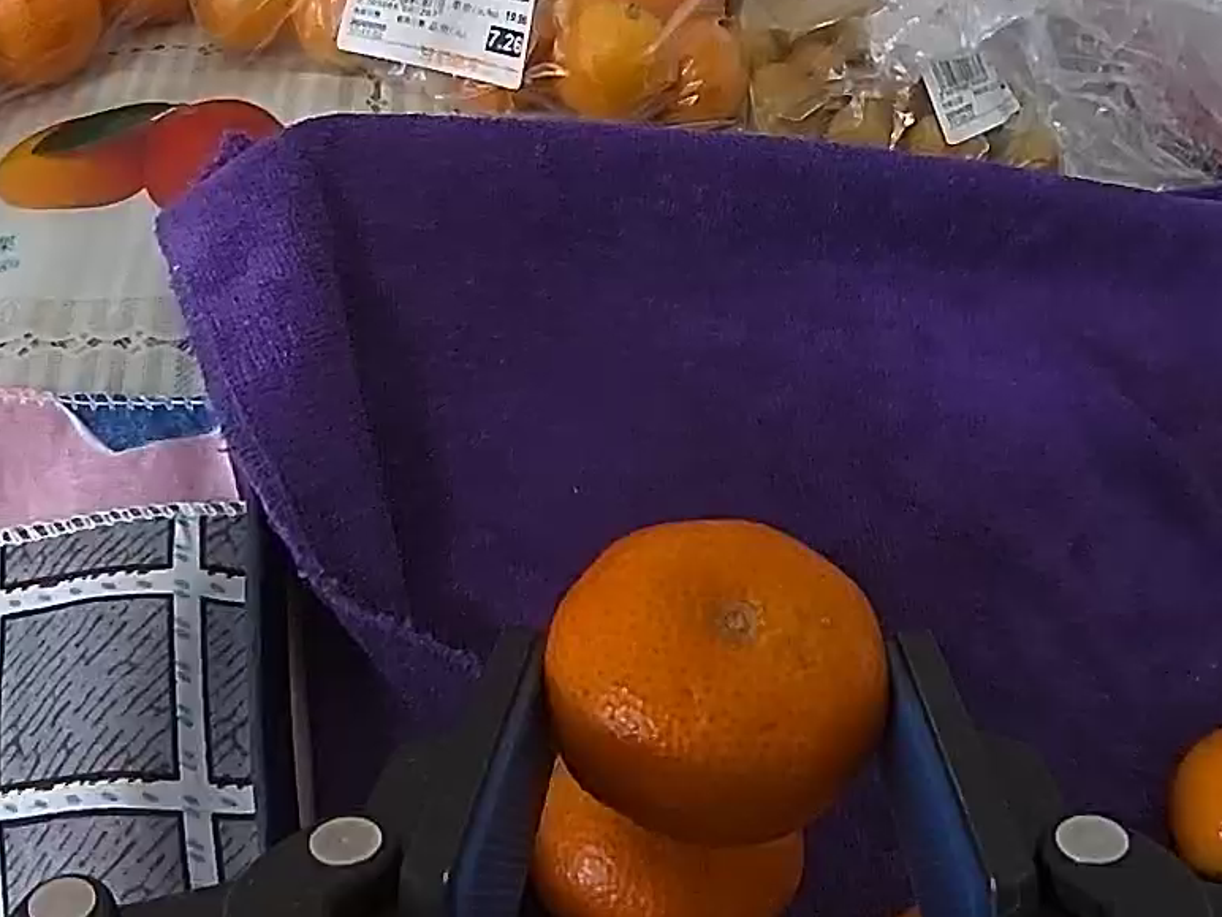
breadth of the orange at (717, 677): 3.8 centimeters
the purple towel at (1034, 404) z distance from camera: 23.9 centimeters
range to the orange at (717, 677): 9.9 centimeters
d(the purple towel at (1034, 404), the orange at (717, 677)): 16.5 centimeters
